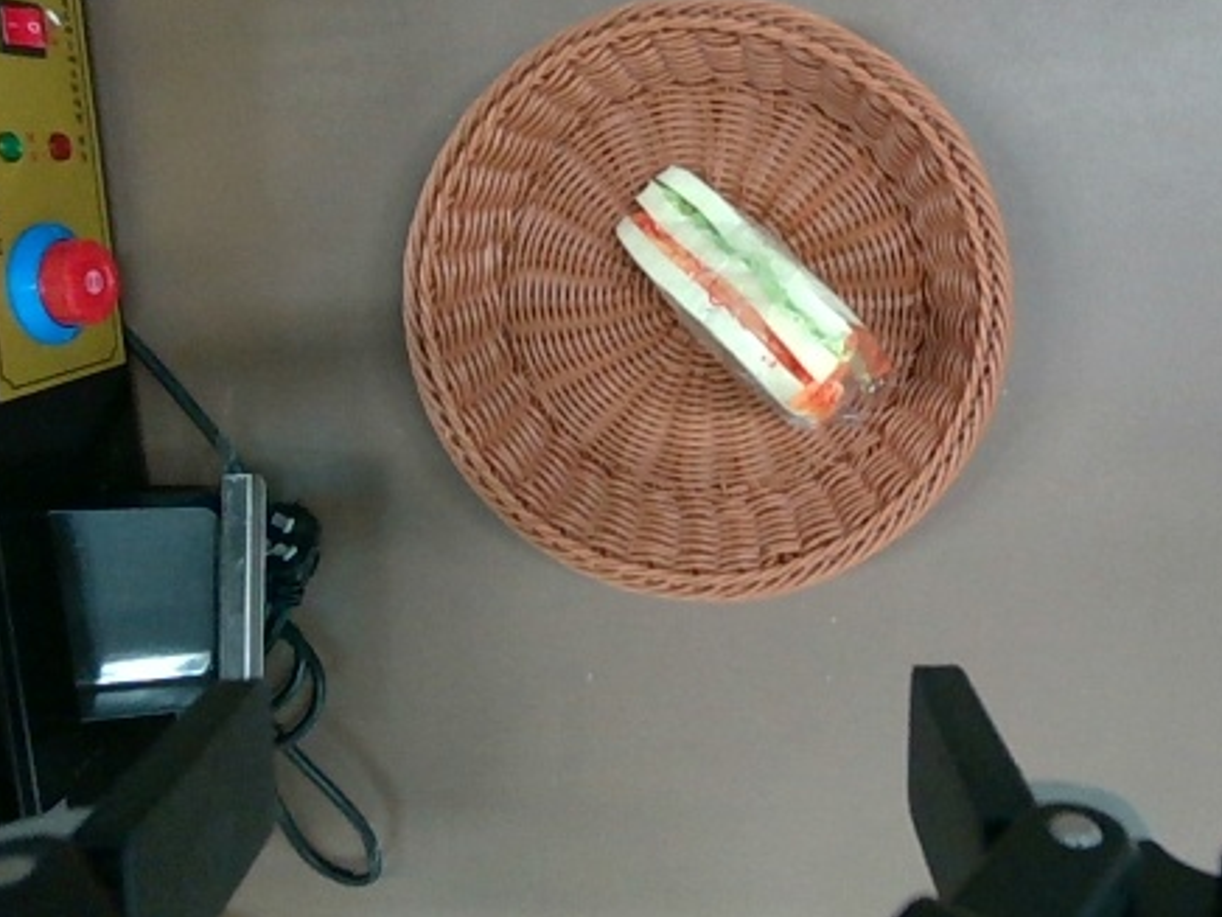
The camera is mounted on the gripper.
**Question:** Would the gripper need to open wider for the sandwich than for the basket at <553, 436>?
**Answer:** No.

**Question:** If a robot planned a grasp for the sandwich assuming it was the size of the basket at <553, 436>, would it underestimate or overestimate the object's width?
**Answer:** Overestimate.

